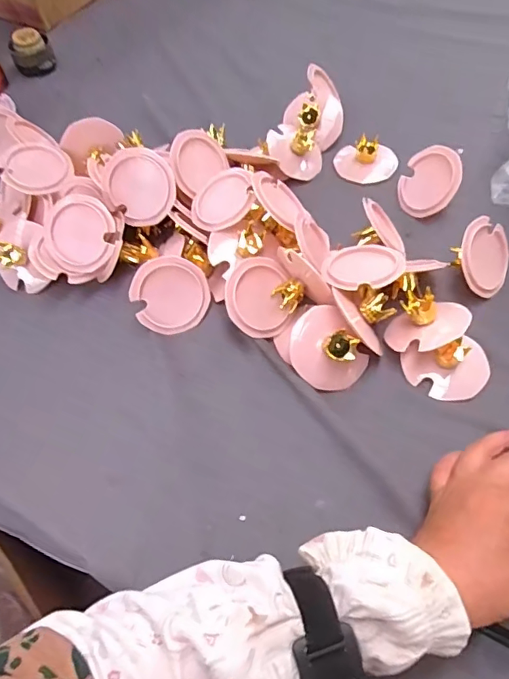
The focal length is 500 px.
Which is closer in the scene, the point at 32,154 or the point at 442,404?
the point at 442,404

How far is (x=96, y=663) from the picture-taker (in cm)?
25.2

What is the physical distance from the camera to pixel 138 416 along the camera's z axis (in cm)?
49.4

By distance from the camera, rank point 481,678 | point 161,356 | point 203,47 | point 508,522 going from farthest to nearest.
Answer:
1. point 203,47
2. point 161,356
3. point 481,678
4. point 508,522

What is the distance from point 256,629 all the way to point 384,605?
0.071 meters

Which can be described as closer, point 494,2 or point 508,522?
point 508,522

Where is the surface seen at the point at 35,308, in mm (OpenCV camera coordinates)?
(-244, -34, 558)

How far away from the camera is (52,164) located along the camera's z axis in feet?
1.867

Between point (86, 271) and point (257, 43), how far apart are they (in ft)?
1.757

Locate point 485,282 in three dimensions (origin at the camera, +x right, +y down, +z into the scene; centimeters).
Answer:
(22.8, -5.7, 49.8)

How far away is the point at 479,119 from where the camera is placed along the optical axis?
67.8 centimetres

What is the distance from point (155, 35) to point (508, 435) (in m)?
0.815

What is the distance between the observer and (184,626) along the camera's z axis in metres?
0.265

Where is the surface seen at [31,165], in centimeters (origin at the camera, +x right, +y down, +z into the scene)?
(-25.1, -19.6, 56.8)

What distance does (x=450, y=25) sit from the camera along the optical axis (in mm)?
818

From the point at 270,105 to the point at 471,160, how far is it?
0.994 ft

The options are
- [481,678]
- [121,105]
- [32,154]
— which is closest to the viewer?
[481,678]

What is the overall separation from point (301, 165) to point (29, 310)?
397 mm

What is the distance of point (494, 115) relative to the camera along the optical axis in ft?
2.214

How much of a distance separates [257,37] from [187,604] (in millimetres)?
845

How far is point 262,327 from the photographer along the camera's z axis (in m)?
0.486

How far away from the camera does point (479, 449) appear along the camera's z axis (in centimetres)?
36.5

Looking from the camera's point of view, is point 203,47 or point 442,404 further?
point 203,47
